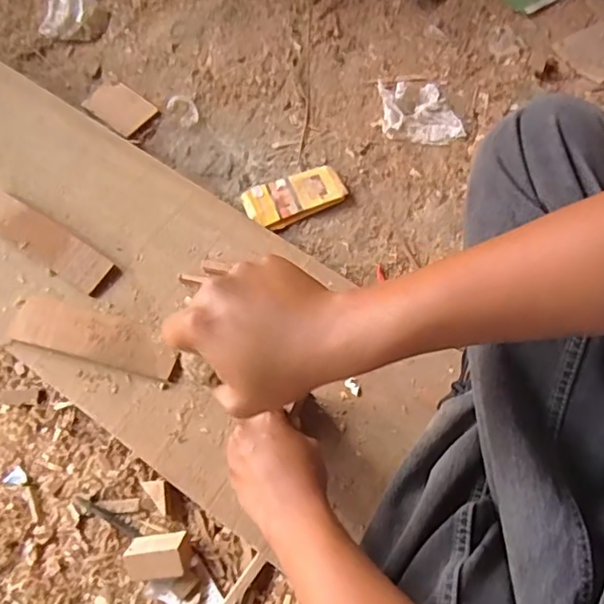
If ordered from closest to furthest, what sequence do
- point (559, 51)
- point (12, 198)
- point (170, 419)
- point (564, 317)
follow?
point (564, 317) < point (170, 419) < point (12, 198) < point (559, 51)

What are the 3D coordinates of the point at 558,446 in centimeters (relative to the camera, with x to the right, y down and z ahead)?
(18.4, 10.3, 39.6)

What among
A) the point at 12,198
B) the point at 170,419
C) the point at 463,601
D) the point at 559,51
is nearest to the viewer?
the point at 463,601

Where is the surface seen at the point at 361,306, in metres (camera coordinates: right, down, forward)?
(0.037, 0.003, 0.345)

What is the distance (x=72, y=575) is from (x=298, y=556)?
1.072 ft

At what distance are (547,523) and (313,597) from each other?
0.158 metres

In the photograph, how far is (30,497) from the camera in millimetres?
635

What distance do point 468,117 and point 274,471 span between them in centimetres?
55.3

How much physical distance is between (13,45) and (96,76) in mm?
146

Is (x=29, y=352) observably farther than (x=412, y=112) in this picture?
No

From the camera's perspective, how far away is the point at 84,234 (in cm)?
69.4

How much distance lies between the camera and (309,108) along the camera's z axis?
2.590 ft

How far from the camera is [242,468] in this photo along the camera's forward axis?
1.570 feet

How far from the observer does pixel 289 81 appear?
32.02 inches

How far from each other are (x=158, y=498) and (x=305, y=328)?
35.2 cm

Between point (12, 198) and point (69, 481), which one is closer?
point (69, 481)

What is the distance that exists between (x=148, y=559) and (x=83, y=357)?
215mm

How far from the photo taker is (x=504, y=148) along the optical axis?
0.426 m

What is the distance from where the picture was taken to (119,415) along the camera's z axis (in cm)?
60.8

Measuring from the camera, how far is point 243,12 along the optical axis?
2.852 feet

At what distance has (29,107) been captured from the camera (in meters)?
0.775

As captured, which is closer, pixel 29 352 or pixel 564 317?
pixel 564 317

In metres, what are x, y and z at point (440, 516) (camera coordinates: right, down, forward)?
(0.109, 0.169, 0.444)
